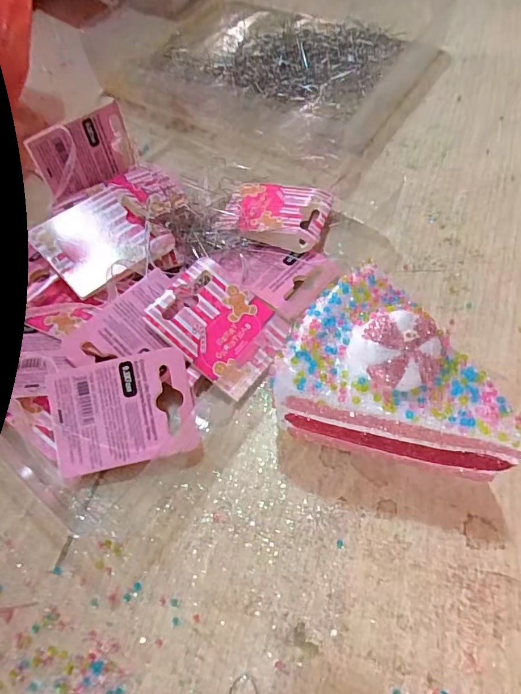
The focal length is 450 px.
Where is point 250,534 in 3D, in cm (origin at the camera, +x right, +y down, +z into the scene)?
(-0.4, 7.4, 17.6)

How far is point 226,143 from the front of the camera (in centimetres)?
29.4

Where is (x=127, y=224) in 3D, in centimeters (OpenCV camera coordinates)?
(-6.8, -6.3, 23.0)

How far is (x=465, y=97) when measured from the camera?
306 mm

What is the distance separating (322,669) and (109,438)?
0.378ft

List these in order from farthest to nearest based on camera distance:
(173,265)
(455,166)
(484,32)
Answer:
(484,32)
(455,166)
(173,265)

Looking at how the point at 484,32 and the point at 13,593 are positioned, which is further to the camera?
the point at 484,32

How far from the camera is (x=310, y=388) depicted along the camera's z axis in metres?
0.153

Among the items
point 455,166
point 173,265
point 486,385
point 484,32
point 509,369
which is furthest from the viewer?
point 484,32

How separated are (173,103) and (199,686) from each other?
324mm

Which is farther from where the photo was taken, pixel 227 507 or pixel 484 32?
pixel 484 32

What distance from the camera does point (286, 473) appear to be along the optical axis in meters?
0.188

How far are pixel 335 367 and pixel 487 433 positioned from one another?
0.170ft

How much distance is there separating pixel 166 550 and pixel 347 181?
22.4 centimetres

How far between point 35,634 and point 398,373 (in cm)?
15.9

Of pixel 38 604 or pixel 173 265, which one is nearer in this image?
pixel 38 604

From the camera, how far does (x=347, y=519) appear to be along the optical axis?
17.7 cm

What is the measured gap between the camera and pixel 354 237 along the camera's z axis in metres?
0.251

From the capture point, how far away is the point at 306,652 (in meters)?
0.156

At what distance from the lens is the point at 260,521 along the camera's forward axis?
0.587 ft

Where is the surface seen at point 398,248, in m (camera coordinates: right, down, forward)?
(0.075, -0.054, 0.245)

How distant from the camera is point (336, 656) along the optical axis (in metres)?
0.155

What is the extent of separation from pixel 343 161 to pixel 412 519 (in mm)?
211
